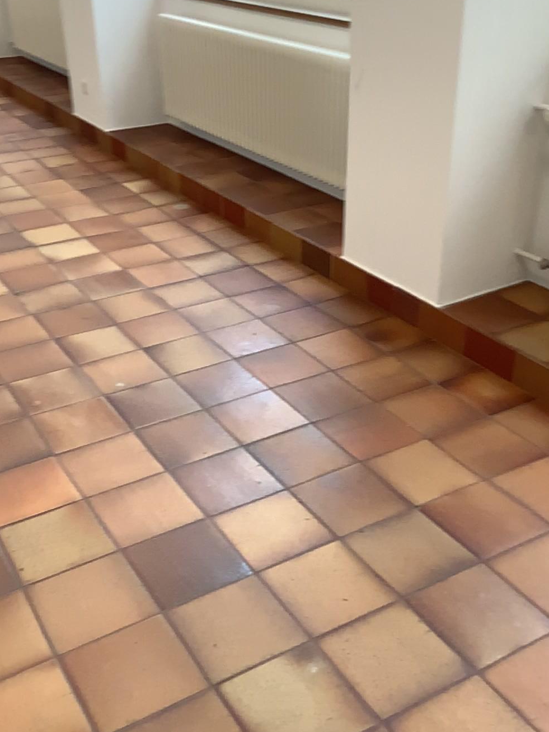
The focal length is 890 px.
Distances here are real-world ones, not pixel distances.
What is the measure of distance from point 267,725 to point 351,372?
4.89ft

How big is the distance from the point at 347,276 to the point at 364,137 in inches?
28.0

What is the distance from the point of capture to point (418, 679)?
73.7 inches

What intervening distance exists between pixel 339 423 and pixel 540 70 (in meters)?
1.45

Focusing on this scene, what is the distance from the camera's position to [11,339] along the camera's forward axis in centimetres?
331

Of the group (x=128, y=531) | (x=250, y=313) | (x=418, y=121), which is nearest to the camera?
(x=128, y=531)

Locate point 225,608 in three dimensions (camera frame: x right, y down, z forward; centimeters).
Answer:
(-11, 56, 207)

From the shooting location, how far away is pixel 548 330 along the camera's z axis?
3.08 m

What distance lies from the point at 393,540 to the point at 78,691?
86 cm

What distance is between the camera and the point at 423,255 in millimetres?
3272

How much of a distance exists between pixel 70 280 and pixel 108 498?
1.62 meters

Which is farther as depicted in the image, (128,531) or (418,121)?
(418,121)

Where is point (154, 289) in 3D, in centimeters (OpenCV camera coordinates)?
(-50, -32, 373)

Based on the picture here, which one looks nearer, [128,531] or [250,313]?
[128,531]

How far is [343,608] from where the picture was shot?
2.07 meters

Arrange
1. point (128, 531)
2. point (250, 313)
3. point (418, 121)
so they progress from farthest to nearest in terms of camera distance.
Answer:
point (250, 313) > point (418, 121) > point (128, 531)

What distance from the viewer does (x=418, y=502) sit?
95.2 inches

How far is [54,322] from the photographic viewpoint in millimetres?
3439

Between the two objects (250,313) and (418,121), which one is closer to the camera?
(418,121)

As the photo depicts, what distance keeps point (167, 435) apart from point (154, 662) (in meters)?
0.91

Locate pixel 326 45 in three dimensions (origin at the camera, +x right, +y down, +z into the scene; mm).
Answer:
(246, -1518, 4198)

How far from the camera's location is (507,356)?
307 centimetres

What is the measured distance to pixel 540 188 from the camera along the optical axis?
10.7 feet
